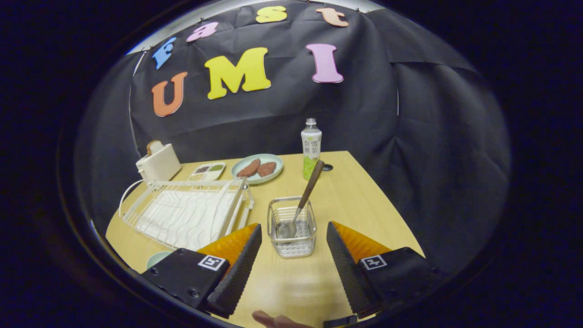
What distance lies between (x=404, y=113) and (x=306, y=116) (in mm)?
563

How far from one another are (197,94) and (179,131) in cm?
28.2

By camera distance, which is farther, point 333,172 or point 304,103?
point 304,103

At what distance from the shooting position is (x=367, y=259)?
65 millimetres

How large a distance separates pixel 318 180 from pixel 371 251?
0.400m

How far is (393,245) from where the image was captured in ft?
0.727

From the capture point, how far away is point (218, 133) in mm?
693

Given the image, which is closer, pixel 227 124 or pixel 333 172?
pixel 333 172

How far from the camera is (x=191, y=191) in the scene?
42.7 cm

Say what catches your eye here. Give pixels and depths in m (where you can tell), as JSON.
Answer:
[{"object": "clear plastic basket", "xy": [292, 226]}, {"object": "white wire dish rack", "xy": [186, 212]}, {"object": "green tea bottle", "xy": [311, 148], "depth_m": 0.397}, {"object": "spoon", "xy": [304, 200], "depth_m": 0.246}, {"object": "wooden table", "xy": [355, 205], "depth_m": 0.364}]

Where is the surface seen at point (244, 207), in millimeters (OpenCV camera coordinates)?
(-139, 123, 368)

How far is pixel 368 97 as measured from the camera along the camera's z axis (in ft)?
2.021

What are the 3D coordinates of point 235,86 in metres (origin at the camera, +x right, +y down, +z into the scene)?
(-0.303, -0.470, 0.579)

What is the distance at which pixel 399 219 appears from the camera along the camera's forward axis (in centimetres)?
28.6

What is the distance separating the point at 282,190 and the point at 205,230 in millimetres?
264

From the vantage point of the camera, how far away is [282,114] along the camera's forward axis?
0.667 m

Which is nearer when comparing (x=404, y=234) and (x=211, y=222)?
(x=404, y=234)

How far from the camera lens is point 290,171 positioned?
1.820 ft
